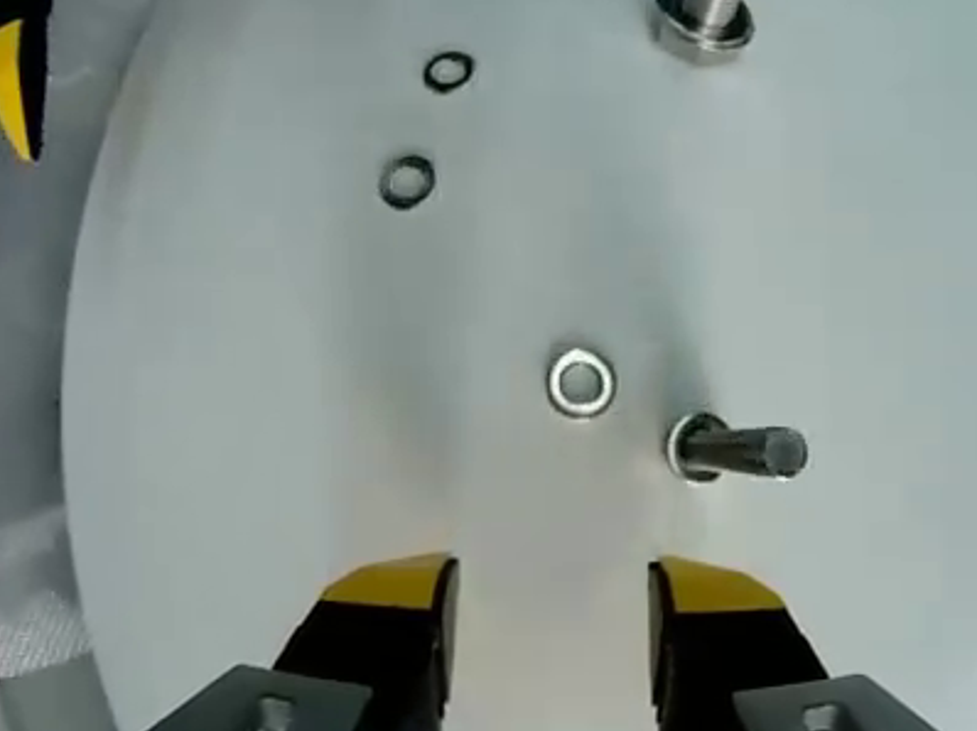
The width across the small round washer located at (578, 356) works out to 18 mm.
